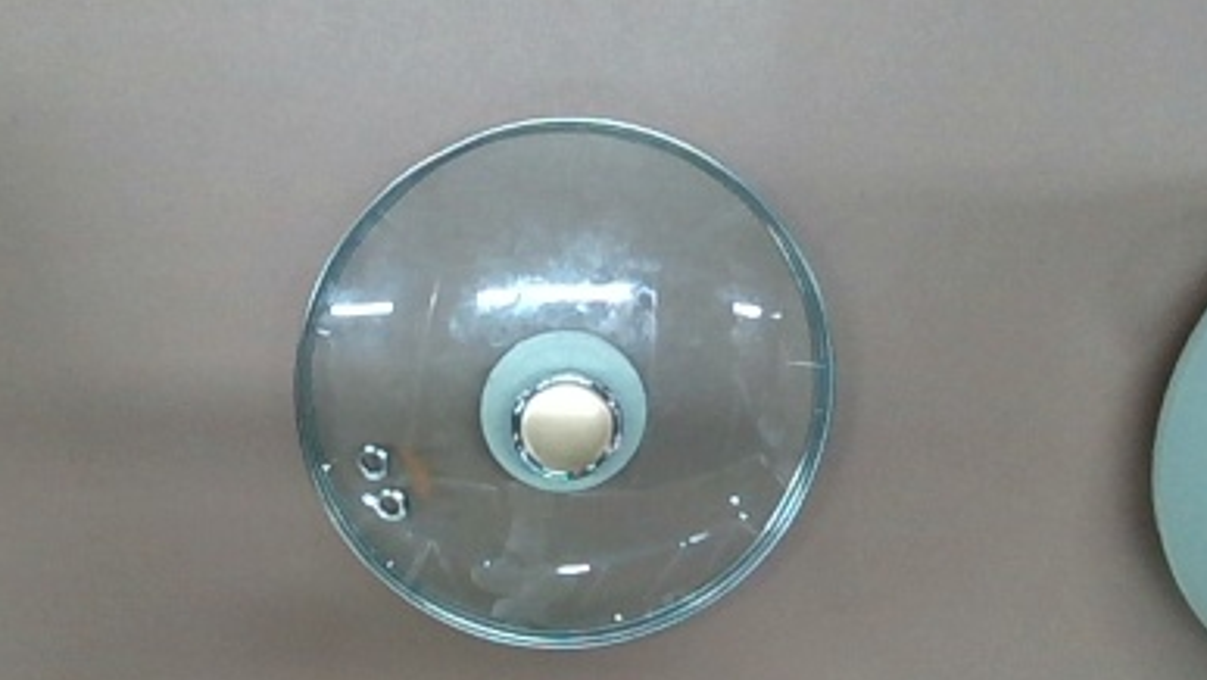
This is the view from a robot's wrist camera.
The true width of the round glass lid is 23.8 centimeters.
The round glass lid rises 5.9 centimeters from the table.
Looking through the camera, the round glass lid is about 49.5 centimeters away.
